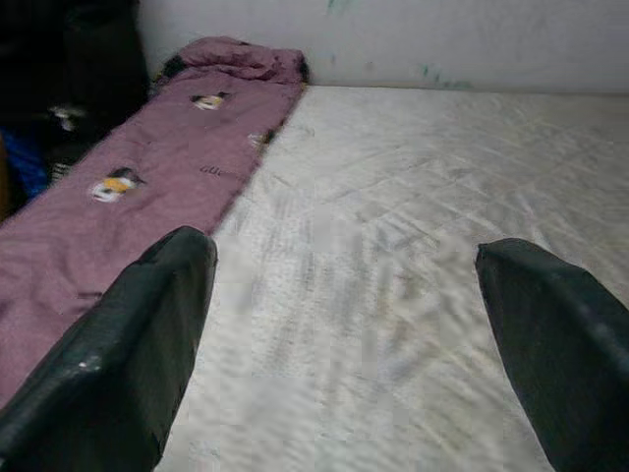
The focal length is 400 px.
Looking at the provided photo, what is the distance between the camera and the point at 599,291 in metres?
0.069

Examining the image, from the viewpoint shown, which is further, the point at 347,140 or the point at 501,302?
the point at 347,140

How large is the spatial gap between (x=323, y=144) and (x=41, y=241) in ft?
2.127

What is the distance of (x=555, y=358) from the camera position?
72 millimetres

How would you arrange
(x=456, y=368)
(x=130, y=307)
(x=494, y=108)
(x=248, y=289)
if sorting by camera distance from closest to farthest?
(x=130, y=307), (x=456, y=368), (x=248, y=289), (x=494, y=108)

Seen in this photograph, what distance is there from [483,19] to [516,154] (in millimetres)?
530

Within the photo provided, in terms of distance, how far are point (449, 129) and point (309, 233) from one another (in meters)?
0.593

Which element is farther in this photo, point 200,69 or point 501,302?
point 200,69

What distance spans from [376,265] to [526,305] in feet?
1.938

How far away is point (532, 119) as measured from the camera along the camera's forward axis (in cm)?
114.3

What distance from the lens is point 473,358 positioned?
525 millimetres

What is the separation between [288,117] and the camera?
3.820ft

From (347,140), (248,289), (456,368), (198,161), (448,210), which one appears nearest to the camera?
(456,368)

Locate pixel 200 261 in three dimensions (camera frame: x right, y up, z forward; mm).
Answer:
(-25, -6, 87)

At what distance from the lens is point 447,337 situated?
0.551 meters

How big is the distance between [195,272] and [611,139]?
126.4 centimetres

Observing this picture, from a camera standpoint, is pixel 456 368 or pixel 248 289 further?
pixel 248 289

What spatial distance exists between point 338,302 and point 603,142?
88.2 cm

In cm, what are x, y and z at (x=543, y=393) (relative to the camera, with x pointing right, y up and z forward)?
(4.4, -3.1, 7.6)

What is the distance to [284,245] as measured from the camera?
2.336 feet

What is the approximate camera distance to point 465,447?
43.6 centimetres

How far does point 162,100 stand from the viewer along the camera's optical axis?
121.1 cm

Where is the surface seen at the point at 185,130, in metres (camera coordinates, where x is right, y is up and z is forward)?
(-0.340, 0.265, 1.046)
